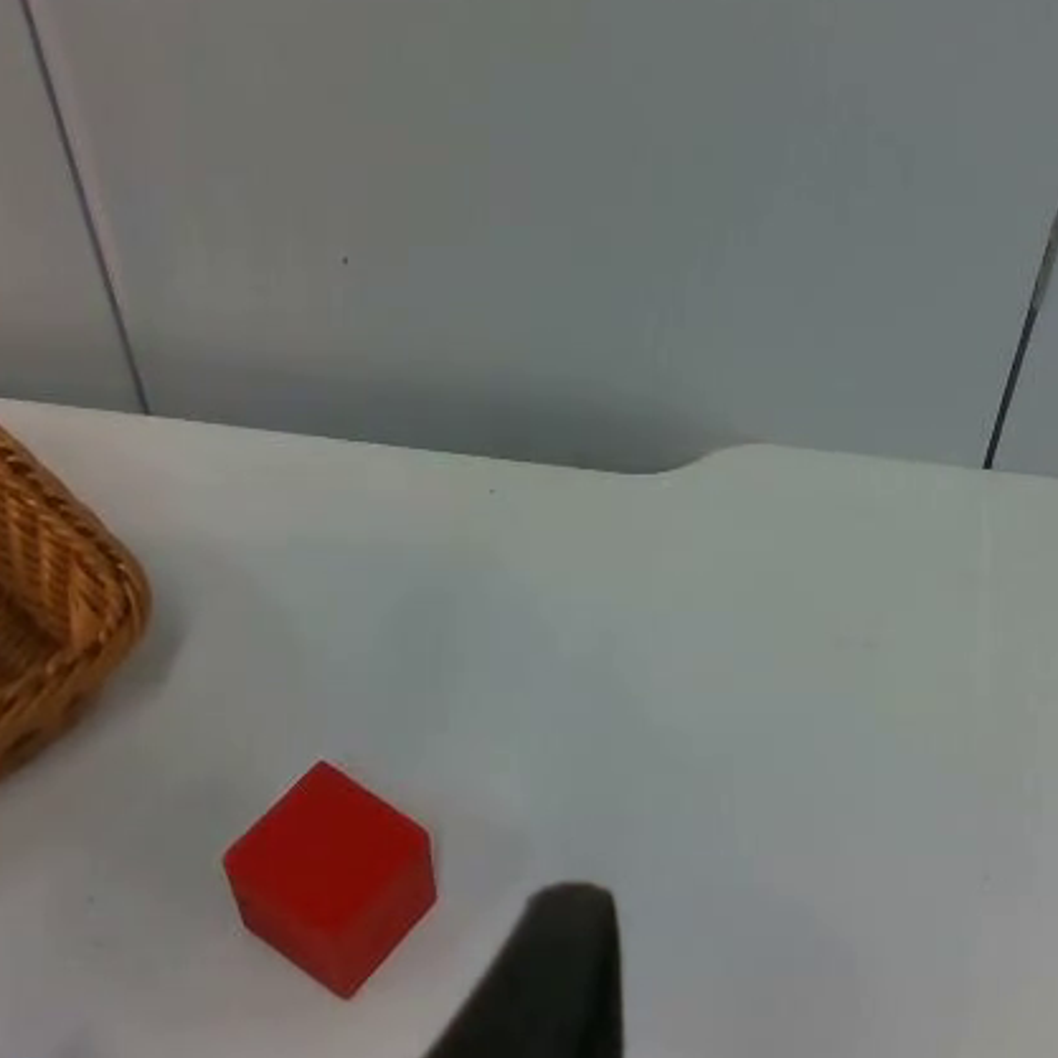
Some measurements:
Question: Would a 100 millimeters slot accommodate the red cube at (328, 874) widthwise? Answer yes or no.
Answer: Yes

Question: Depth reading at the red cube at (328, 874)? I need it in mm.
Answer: 509 millimeters.

